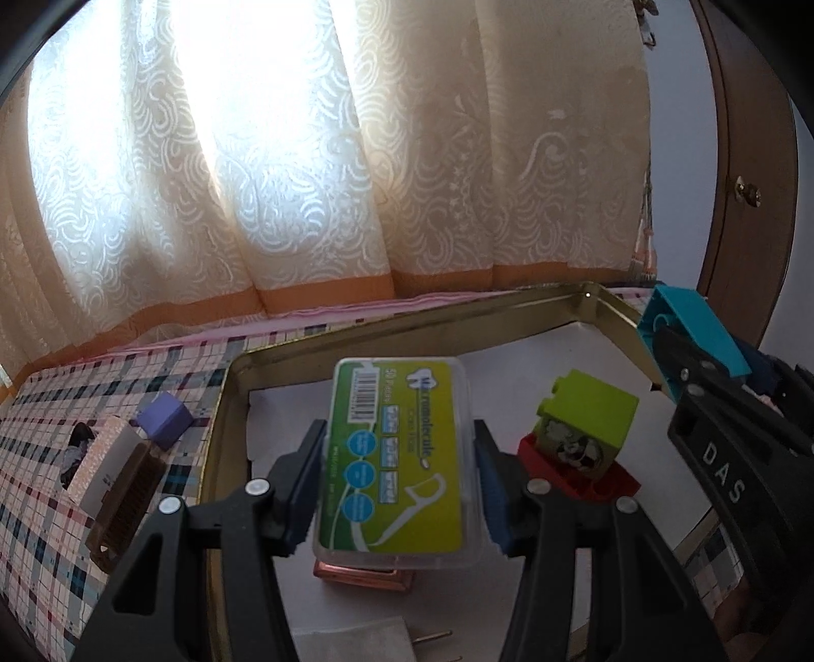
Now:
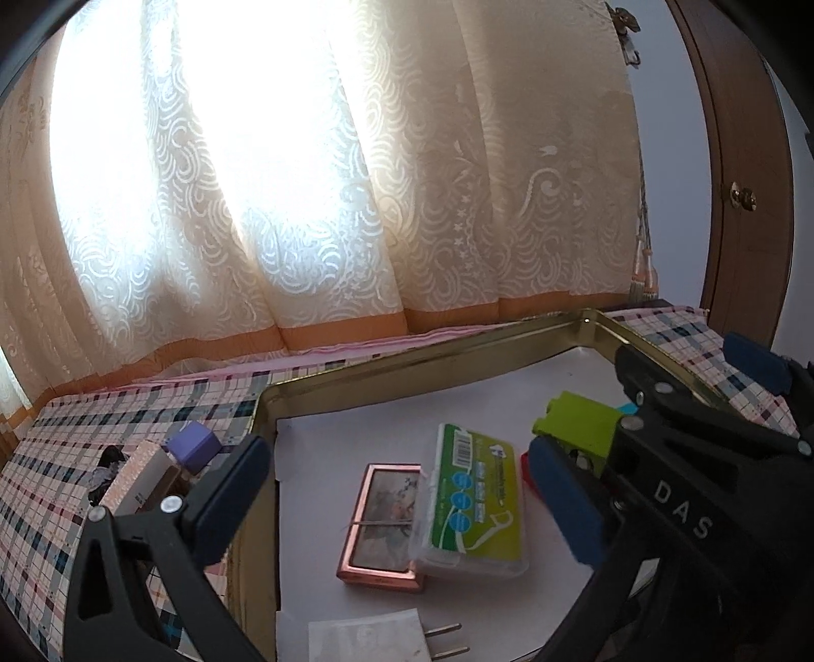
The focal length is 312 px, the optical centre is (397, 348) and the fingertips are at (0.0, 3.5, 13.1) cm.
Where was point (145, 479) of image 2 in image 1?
[112, 458]
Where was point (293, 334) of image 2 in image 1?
[272, 296]
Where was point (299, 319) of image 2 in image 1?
[279, 279]
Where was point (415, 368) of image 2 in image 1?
[402, 336]
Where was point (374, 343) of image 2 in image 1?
[358, 307]
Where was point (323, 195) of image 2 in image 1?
[308, 146]
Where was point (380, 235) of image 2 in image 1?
[368, 190]
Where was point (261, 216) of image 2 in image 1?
[241, 169]
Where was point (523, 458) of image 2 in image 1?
[523, 441]
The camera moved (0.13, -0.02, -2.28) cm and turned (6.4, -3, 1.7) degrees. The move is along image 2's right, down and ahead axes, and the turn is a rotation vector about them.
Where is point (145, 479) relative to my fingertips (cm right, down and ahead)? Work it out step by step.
In image 1: (112, 458)
Lens distortion: noticeable, but triangulation still works here
With the camera's turn undone = (112, 458) rotated by (-6.4, 3, -1.7) degrees = (132, 501)
Disparity in y = 501 - 479 = 22 px
Pixels from centre = 501 - 348 = 153 px
Depth = (focal length · move down - pixels from centre · move ahead) / disparity = (312 · (-0.02) - 153 · (-2.28)) / 22 = (-6.24 - (-348.84)) / 22 = 342.6 / 22 = 15.6 cm
Right of the camera ≈ -18.4 cm
Down from the camera ≈ 9.5 cm
Offset = (right, down, depth) - fingertips = (-18.4, 9.5, 15.6) - (0.0, 3.5, 13.1) = (-18.4, 6.0, 2.5) cm
Would closing now pinch that exact spot? no
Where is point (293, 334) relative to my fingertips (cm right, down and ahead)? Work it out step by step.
In image 1: (272, 296)
Lens distortion: small
With the camera's turn undone = (272, 296) rotated by (-6.4, 3, -1.7) degrees = (291, 335)
Disparity in x = 291 - 293 = -2 px, too small to triangulate
Depth ≈ 34.3 cm
Right of the camera ≈ -11.9 cm
Down from the camera ≈ -1.6 cm
Offset = (right, down, depth) - fingertips = (-11.9, -1.6, 34.3) - (0.0, 3.5, 13.1) = (-11.9, -5.1, 21.2) cm
Would closing now pinch that exact spot? no
